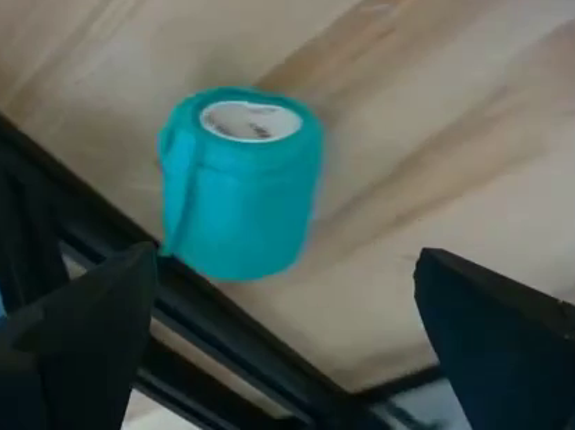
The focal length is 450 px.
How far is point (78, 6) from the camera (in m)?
0.15
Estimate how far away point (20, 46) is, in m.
0.16
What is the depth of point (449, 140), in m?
0.17
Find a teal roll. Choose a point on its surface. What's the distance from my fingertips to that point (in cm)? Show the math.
Where the fingertips would meet: at (285, 265), depth ≈ 11.0 cm
Teal roll: at (242, 136), depth ≈ 14.6 cm
Forward = object depth − fingertip depth = 14.6 − 11.0 = 3.6 cm
Right of the fingertips ≈ -1.1 cm
Down from the fingertips ≈ -3.5 cm
Distance = √(forward² + right² + down²) = √(3.6² + (-1.1)² + (-3.5)²) = 5.1 cm
